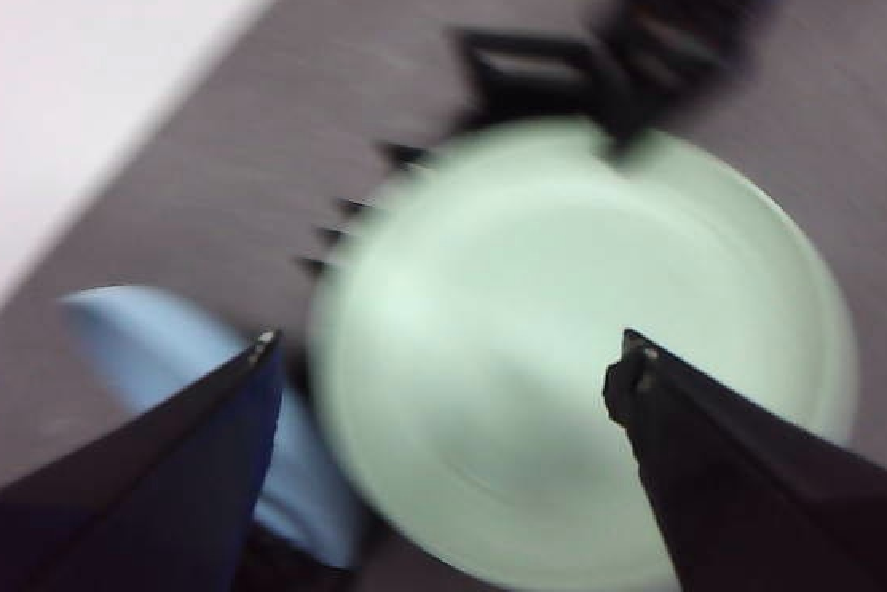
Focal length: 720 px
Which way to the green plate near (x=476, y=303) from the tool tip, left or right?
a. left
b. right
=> b. right
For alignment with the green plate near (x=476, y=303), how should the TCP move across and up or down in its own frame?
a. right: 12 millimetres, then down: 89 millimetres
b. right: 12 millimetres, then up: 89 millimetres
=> a. right: 12 millimetres, then down: 89 millimetres
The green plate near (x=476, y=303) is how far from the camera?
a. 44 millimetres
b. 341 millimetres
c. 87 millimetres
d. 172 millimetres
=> b. 341 millimetres
